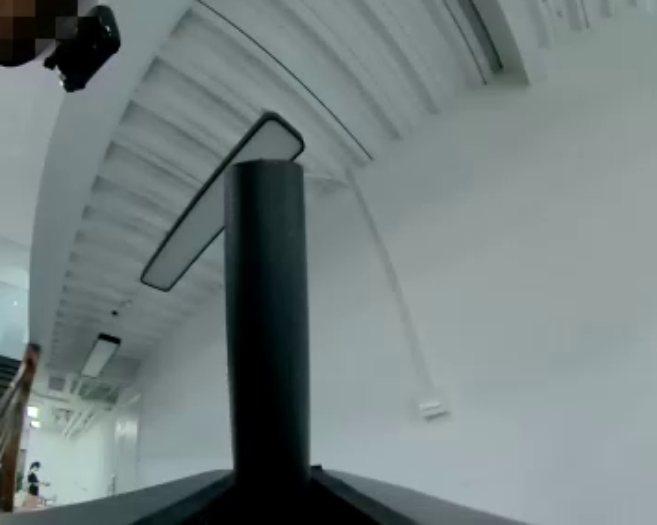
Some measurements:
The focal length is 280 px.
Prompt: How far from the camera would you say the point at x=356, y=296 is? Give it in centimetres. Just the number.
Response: 123.8

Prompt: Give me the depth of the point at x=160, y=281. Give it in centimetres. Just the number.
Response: 142.6

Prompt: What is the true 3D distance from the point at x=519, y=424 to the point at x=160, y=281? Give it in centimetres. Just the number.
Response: 174.4

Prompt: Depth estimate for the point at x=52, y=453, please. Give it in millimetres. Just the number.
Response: 2958

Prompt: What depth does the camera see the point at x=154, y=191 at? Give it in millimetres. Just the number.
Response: 1420

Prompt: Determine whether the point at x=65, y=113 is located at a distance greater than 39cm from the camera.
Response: Yes

